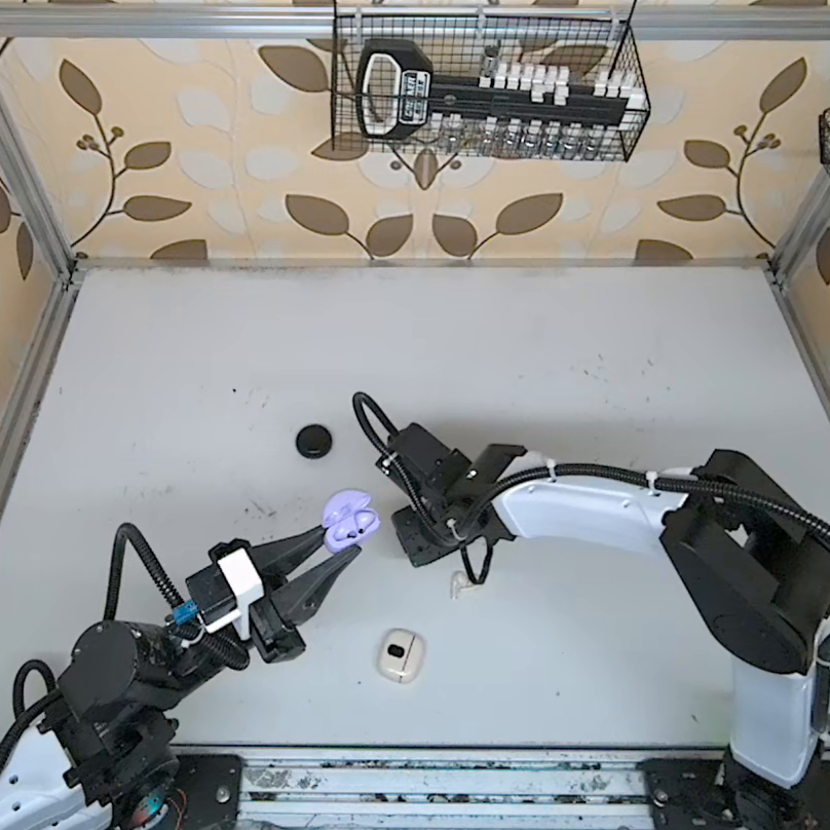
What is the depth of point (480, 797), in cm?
76.0
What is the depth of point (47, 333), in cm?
120.3
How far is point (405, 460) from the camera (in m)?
0.73
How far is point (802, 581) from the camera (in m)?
0.51
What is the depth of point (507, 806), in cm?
75.4
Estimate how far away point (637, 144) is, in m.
0.88
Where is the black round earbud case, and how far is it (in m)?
(313, 441), 1.010 m
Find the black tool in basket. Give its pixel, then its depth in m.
(398, 95), 0.853 m
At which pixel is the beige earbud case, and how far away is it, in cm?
(401, 656), 81.9 cm
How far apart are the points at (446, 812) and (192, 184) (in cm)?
87.8
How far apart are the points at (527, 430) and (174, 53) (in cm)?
68.5
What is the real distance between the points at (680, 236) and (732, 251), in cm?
9.6
